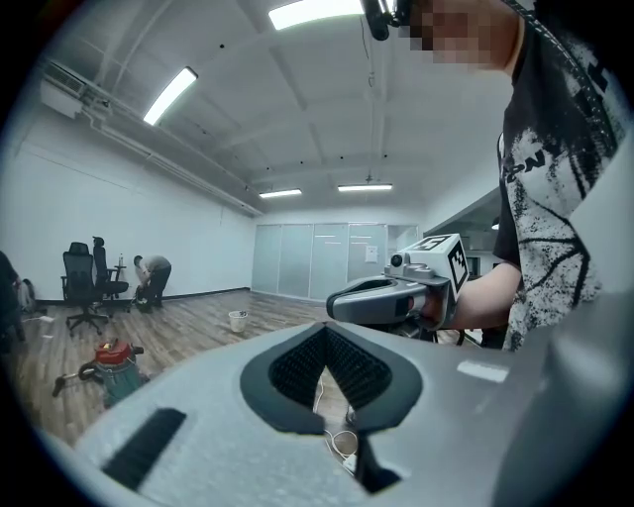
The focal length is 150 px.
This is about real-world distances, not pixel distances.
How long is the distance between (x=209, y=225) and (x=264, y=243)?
191.9 centimetres

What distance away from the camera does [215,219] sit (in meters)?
3.742

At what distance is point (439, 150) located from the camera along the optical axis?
2.536 metres

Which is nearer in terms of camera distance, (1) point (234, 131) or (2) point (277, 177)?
(1) point (234, 131)

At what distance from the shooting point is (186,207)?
9.388 feet

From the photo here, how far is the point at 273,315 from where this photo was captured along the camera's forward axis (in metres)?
2.915

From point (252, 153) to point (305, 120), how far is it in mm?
1775

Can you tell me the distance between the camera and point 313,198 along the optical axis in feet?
15.716

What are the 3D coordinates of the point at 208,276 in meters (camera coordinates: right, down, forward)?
(-3.201, 0.726, 3.577)

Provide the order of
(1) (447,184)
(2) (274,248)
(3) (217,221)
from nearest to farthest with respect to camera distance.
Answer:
1. (1) (447,184)
2. (3) (217,221)
3. (2) (274,248)

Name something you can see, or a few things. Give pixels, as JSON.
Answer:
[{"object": "vacuum cleaner", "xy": [112, 365]}]

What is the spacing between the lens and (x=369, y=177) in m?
2.775

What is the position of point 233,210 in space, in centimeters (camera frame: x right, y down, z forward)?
(-290.4, -132.5, 436.0)

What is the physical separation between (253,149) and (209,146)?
1181mm

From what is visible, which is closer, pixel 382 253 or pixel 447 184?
pixel 447 184

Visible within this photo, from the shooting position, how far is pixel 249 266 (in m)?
5.125

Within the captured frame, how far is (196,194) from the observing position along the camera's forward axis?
3085 millimetres

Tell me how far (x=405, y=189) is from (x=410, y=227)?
1192 mm
